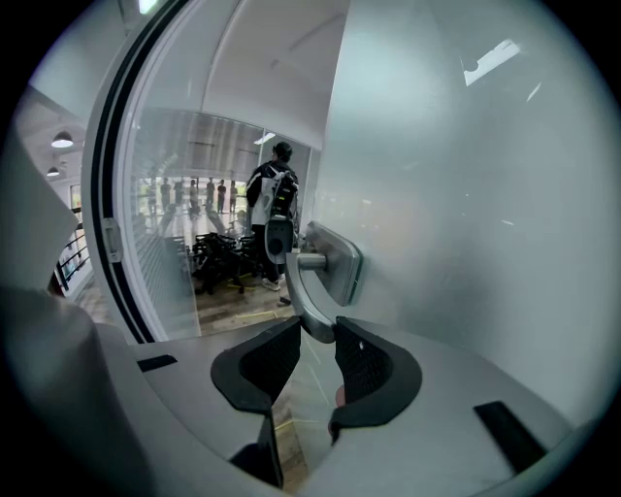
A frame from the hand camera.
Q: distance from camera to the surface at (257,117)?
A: 6.5 ft
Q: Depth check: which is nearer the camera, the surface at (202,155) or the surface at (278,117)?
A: The surface at (202,155)
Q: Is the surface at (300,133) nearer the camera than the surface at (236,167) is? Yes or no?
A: No
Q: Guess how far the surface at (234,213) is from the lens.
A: 7.8 ft
